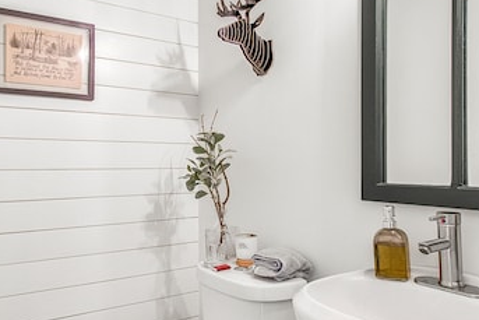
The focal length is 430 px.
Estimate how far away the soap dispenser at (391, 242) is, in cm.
113.0
